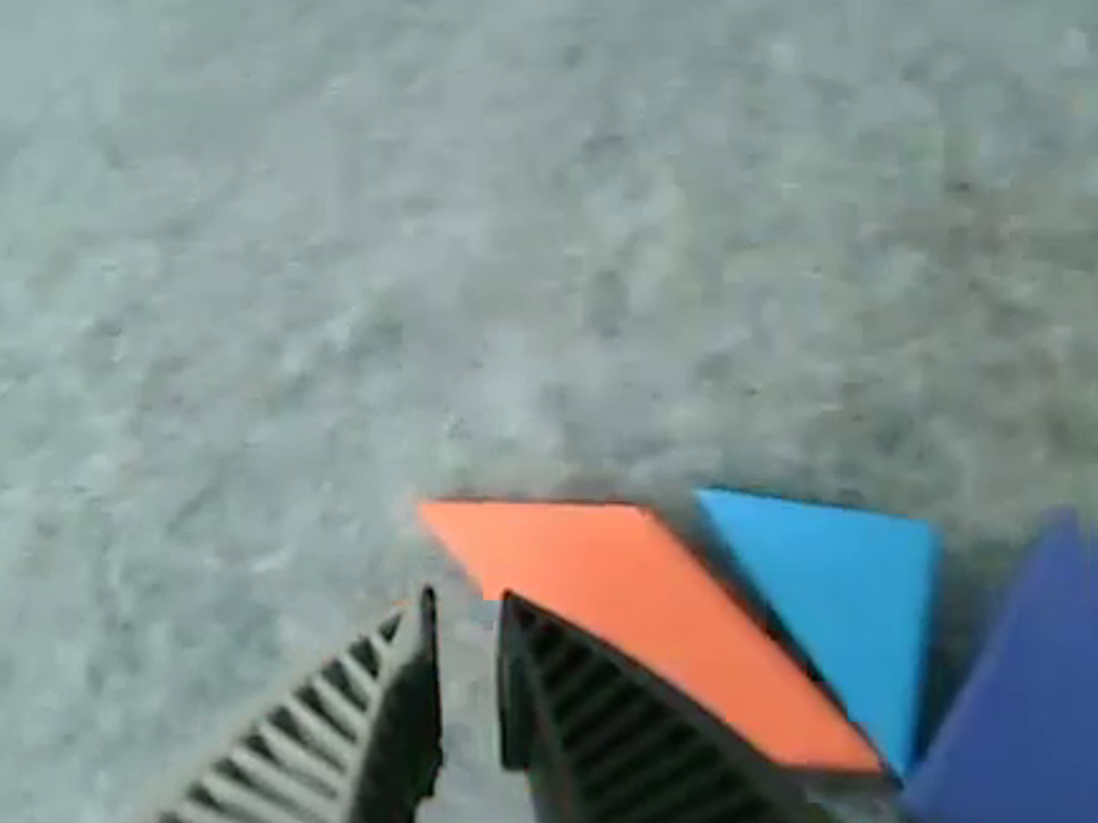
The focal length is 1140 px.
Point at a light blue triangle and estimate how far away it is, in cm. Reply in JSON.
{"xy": [841, 588], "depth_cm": 15.3}
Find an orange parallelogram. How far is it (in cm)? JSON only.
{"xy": [643, 616], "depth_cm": 15.7}
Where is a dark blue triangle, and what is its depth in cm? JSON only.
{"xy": [1071, 766], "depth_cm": 14.2}
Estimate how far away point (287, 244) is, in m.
0.196
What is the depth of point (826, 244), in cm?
17.8
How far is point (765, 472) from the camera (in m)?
0.168
